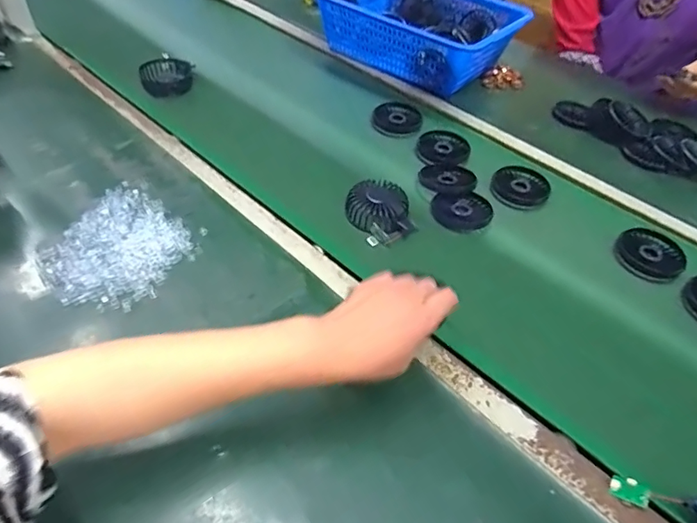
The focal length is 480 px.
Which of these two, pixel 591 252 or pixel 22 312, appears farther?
pixel 591 252

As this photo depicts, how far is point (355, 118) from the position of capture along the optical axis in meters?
0.839

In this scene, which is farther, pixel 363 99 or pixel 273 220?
pixel 363 99

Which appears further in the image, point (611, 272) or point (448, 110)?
point (448, 110)

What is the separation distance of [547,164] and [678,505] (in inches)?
20.30

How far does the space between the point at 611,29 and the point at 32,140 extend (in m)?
1.177

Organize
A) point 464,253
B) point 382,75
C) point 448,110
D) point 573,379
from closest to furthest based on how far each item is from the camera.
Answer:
1. point 573,379
2. point 464,253
3. point 448,110
4. point 382,75

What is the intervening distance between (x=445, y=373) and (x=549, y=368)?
0.193 metres

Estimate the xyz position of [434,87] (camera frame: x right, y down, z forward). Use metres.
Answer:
(0.159, -0.324, 0.895)

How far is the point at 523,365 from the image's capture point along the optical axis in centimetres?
63.6

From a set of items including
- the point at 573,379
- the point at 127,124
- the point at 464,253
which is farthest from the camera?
the point at 127,124

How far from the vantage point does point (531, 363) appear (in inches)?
24.92

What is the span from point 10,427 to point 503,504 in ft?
1.293

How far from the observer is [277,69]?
100.3 cm

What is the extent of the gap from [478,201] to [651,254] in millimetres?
241

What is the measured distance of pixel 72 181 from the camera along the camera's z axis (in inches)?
26.03

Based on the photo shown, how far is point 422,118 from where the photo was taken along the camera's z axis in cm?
82.5

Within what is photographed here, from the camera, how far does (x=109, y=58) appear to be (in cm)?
108.3

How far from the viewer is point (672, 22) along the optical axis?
1.034 m

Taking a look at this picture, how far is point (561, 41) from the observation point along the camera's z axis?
113.5 centimetres

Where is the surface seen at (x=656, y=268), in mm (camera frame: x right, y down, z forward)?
(409, 10, 637)

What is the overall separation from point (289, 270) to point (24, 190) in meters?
0.386

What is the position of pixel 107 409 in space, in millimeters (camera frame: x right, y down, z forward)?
(-169, 103, 335)
